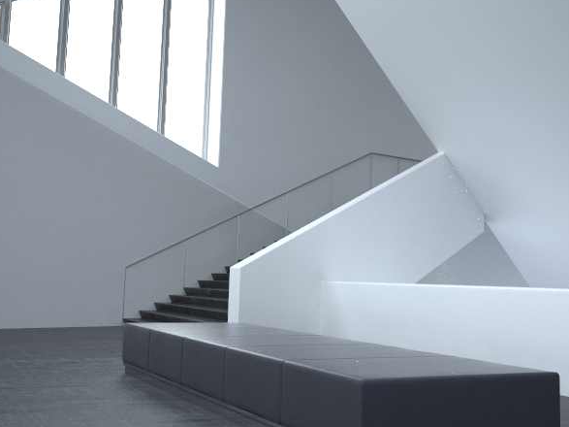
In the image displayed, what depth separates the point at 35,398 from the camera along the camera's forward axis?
26.5 feet

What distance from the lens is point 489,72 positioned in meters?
12.8

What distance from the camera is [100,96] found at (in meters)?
19.6

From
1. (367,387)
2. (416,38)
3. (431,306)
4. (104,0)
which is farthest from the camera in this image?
(104,0)

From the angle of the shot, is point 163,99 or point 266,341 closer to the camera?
point 266,341

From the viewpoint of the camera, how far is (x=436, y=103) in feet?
50.5

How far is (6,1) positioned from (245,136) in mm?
6327

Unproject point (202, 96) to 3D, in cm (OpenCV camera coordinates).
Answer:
(-203, -289, 2132)

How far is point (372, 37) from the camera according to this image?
1514 cm

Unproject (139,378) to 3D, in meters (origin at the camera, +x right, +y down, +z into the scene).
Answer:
(-1.57, 1.79, 9.61)

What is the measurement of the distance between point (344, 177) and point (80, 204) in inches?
305

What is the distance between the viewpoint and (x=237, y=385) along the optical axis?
6.81 m

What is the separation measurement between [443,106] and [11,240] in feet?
29.3

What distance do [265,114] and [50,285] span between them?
272 inches

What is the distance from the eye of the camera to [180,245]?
20067 mm

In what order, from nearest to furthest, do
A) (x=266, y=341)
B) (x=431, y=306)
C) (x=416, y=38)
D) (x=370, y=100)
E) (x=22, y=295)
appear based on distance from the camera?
(x=266, y=341) → (x=431, y=306) → (x=416, y=38) → (x=22, y=295) → (x=370, y=100)

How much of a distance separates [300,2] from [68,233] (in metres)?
8.88

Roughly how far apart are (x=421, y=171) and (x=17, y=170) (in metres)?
8.09

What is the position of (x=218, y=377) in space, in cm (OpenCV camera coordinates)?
(-54, 134, 722)

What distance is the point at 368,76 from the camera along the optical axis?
24211mm

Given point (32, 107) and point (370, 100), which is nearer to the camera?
point (32, 107)

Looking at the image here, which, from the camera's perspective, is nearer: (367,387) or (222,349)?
(367,387)

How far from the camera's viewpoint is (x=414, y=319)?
1152 cm
